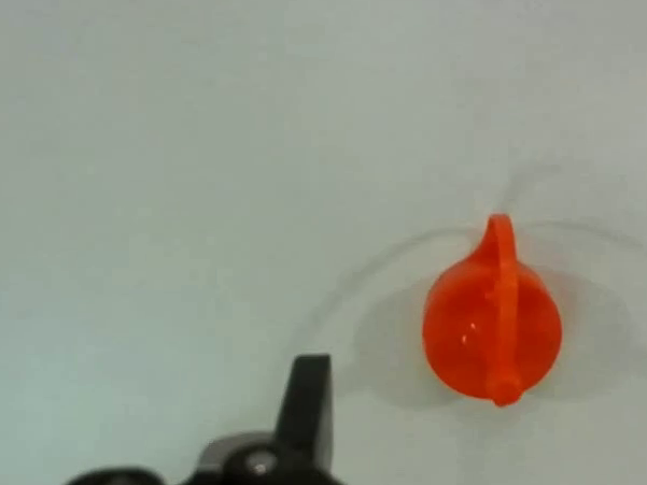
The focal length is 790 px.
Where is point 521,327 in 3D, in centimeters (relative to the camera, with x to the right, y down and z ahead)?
(5.7, 2.5, 22.4)

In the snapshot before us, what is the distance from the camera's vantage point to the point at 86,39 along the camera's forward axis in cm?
23.3

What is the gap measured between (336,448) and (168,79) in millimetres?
127

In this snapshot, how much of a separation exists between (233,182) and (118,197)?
3.5 centimetres

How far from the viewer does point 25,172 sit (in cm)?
24.5

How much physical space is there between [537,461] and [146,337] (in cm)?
13.3

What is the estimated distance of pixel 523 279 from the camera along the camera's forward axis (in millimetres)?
223

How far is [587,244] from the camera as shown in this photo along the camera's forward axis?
0.23m

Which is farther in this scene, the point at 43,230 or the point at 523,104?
the point at 43,230

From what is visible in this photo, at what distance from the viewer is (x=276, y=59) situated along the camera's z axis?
0.23m

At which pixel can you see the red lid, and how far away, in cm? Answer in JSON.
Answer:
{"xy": [489, 326], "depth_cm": 22.1}

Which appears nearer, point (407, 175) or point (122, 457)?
point (407, 175)

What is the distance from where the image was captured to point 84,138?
0.24m

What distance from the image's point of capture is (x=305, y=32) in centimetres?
22.6

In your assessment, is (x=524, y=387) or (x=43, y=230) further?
(x=43, y=230)

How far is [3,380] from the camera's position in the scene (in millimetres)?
265

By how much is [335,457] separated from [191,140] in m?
0.11

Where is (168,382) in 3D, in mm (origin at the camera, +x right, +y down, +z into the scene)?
(-50, 46, 259)
